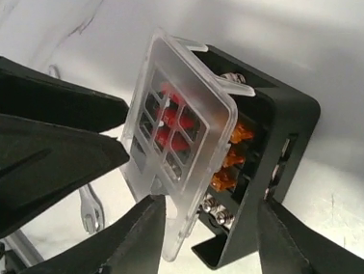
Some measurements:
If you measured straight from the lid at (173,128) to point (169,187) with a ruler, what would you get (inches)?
1.1 in.
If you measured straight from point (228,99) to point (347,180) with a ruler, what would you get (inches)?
2.4 in.
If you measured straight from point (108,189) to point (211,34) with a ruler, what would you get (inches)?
6.6 in.
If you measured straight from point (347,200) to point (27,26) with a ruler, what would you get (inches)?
15.9 in.
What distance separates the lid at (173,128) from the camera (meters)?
0.179 m.
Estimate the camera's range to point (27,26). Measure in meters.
0.443 m.
